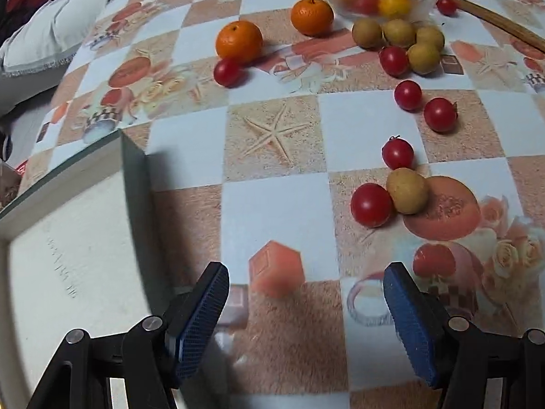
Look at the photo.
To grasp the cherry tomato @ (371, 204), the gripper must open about 2.3 centimeters.
